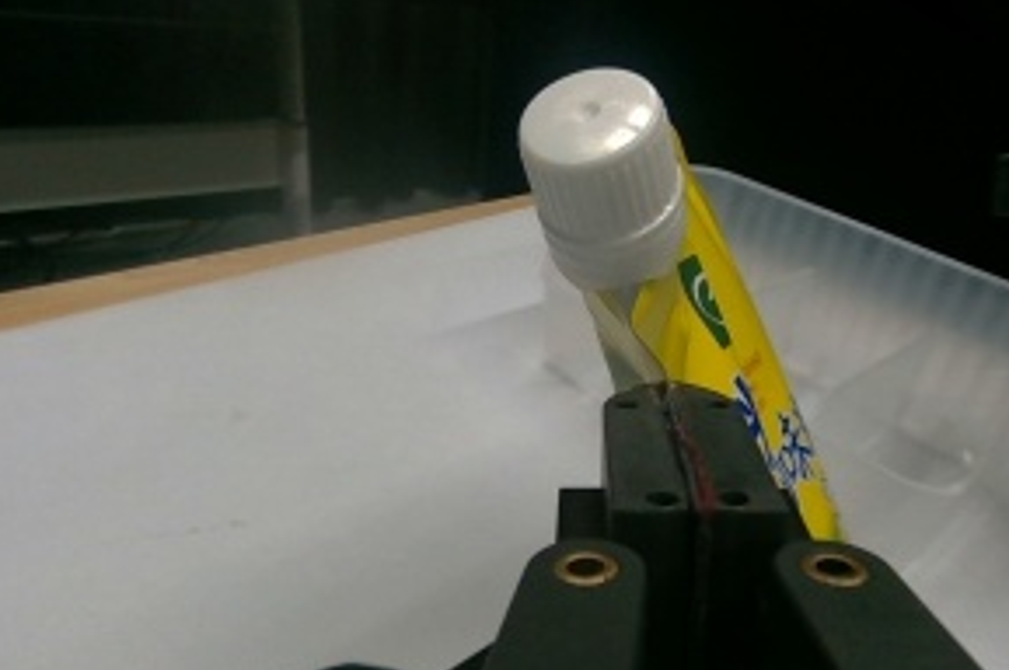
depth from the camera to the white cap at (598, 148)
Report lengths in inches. 4.1 in
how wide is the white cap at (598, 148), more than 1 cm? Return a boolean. true
